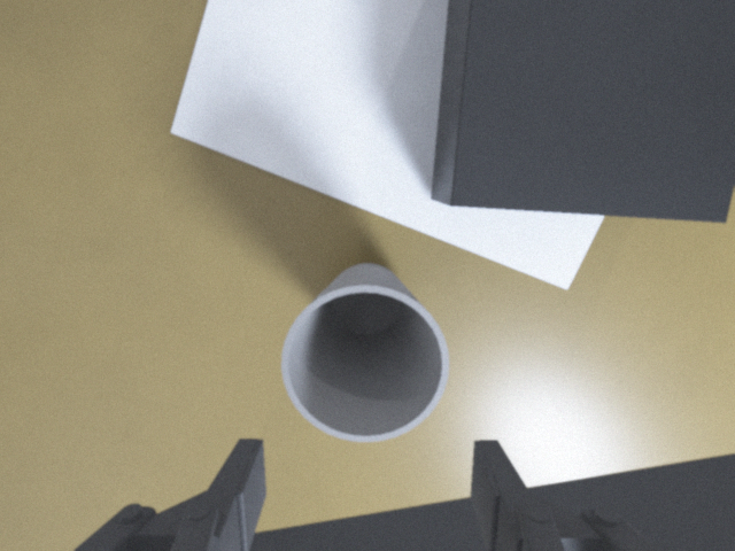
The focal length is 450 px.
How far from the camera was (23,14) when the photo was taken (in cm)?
26.6

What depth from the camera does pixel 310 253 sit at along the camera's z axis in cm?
29.5

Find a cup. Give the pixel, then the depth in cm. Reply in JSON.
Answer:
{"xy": [365, 357], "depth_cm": 27.2}

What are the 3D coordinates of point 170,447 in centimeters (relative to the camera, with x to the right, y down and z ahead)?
(-14.3, 12.4, 32.6)

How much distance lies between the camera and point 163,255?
296 millimetres

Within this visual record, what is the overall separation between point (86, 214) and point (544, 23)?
0.285 meters

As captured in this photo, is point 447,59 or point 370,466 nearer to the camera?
point 447,59

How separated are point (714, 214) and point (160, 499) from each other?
394 mm

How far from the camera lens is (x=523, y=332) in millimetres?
305

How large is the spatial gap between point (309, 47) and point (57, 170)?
17.7 cm

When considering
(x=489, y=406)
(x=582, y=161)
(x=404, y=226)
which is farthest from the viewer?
(x=489, y=406)

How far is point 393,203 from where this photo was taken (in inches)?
11.27

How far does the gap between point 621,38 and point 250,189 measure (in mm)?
212

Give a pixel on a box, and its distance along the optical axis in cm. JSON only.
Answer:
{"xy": [588, 108], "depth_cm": 20.3}

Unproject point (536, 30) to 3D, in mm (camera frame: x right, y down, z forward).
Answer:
(74, -107, 197)

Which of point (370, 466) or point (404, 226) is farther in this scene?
point (370, 466)

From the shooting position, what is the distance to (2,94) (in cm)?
27.6

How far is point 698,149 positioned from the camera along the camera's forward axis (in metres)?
0.207

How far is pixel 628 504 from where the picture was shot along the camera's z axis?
1.132 m
